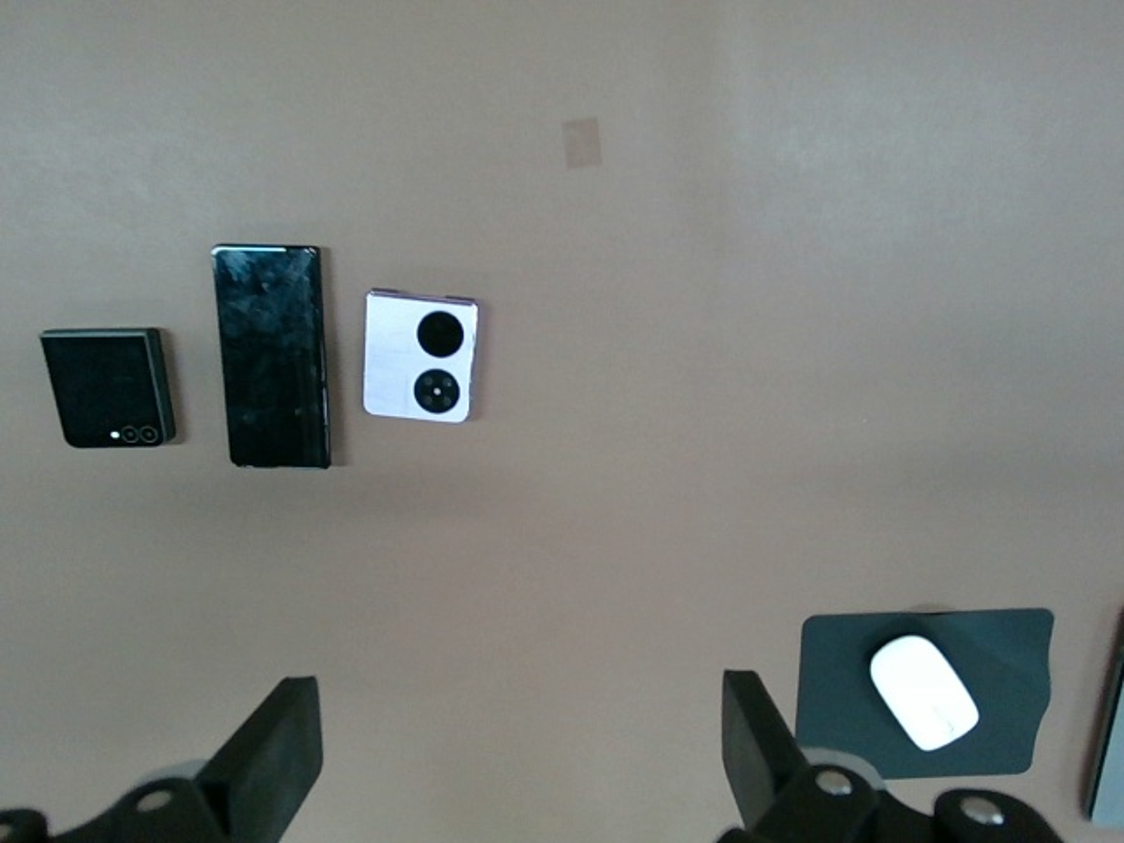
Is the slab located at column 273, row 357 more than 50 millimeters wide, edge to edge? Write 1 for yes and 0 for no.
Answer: 1
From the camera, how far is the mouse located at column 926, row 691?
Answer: 538 millimeters
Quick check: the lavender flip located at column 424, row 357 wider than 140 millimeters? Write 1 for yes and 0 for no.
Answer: 0
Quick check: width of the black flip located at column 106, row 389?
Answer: 79 millimeters
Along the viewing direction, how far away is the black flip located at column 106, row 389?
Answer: 476 millimeters
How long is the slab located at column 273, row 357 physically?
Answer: 154 millimeters
